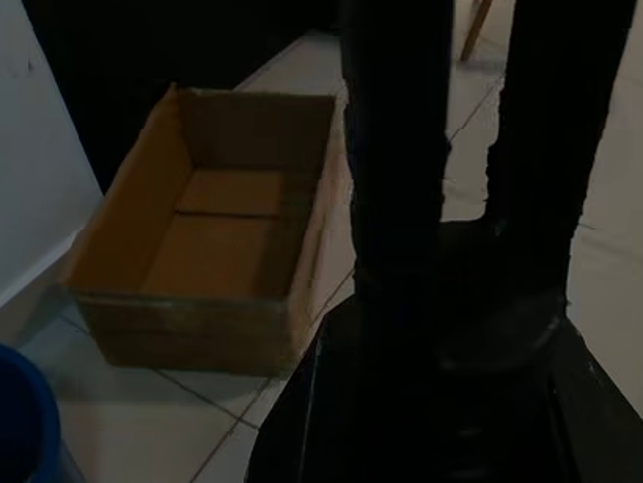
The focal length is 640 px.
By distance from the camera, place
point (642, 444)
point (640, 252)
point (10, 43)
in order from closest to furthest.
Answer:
point (642, 444) → point (10, 43) → point (640, 252)

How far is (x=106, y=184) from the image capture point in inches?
41.14

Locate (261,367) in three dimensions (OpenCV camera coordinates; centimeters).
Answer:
(-8.2, 17.6, 91.8)

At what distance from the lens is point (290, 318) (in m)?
0.834

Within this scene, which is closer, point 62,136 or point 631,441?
point 631,441

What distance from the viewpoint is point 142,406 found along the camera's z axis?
3.009 ft

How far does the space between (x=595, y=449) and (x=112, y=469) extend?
0.894 m

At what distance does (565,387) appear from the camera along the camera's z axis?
0.236 feet

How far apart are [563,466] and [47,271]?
101.9 centimetres

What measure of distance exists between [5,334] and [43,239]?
14.4 cm

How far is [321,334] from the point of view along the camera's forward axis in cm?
8.5

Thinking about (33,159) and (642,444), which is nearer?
(642,444)

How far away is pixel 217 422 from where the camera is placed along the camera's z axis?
2.934ft

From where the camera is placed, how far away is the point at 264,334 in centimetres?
85.8

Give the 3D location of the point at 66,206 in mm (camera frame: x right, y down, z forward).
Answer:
(-377, -53, 979)

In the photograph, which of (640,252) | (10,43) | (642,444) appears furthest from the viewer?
(640,252)

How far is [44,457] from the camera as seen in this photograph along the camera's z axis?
1.998 ft

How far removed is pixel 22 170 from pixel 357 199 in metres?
0.935

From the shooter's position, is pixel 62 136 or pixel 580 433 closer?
pixel 580 433

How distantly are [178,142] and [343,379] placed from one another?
1.124 metres

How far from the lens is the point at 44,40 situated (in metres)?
0.866

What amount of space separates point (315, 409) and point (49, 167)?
0.943 m

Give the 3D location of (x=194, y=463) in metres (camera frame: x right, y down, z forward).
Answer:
(-0.163, 0.286, 0.861)
